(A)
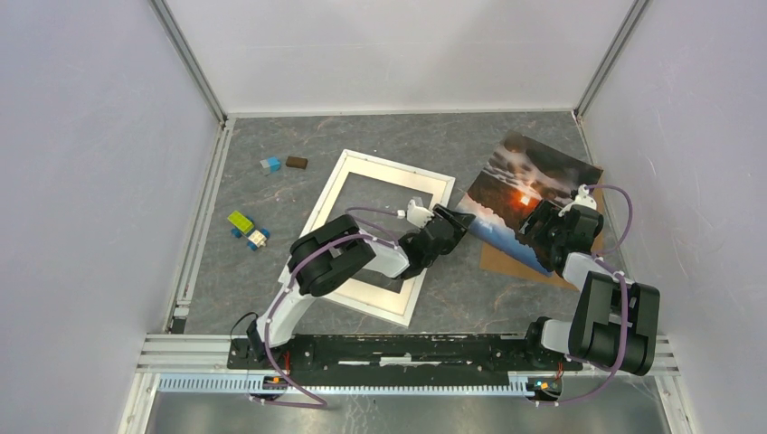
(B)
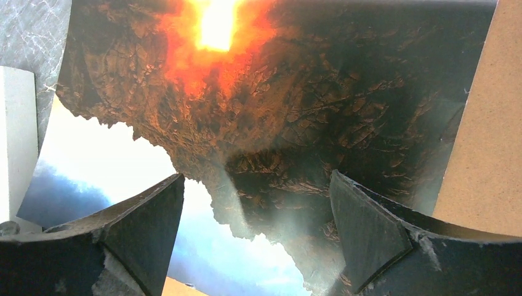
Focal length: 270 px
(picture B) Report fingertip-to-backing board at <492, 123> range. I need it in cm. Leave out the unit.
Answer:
12.0
